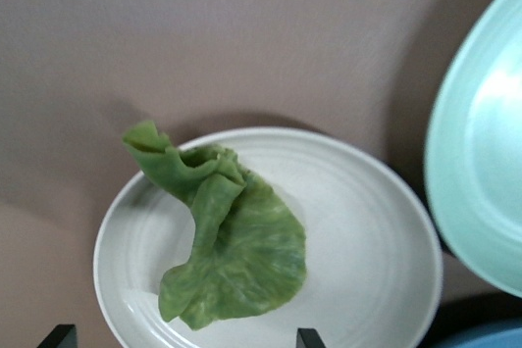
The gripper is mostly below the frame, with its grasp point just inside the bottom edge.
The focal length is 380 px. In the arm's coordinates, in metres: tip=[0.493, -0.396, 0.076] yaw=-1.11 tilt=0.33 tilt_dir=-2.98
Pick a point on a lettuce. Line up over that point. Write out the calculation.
Lettuce: at (233, 248)
Where the gripper would land: (205, 262)
Error right in the image ≈ 0.016 m
Error up in the image ≈ 0.010 m
Image right, in the arm's axes = (cos(yaw), sin(yaw)) = (cos(-1.11), sin(-1.11)) = (0.445, -0.896)
Image up, in the arm's axes = (-sin(yaw), cos(yaw)) = (0.896, 0.445)
Move = error right × image right + error up × image up = 0.016 × (0.445, -0.896) + 0.010 × (0.896, 0.445) = (0.016, -0.010) m
Goal = tip + move = (0.493, -0.396) + (0.016, -0.010) = (0.509, -0.406) m
Length of the move = √(0.016² + (-0.010)²) = 0.019 m
Lined up already (within 0.02 m)? 0.019 < 0.02, so yes
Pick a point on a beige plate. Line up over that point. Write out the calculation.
Beige plate: at (365, 288)
Where the gripper would land: (205, 262)
Error right in the image ≈ 0.097 m
Error up in the image ≈ -0.018 m
Image right, in the arm's axes = (cos(yaw), sin(yaw)) = (cos(-1.11), sin(-1.11)) = (0.445, -0.896)
Image up, in the arm's axes = (-sin(yaw), cos(yaw)) = (0.896, 0.445)
Move = error right × image right + error up × image up = 0.097 × (0.445, -0.896) + (-0.018) × (0.896, 0.445) = (0.027, -0.095) m
Goal = tip + move = (0.493, -0.396) + (0.027, -0.095) = (0.520, -0.491) m
Length of the move = √(0.027² + (-0.095)²) = 0.099 m
Lined up already (within 0.02 m)? 0.099 ≥ 0.02, so no
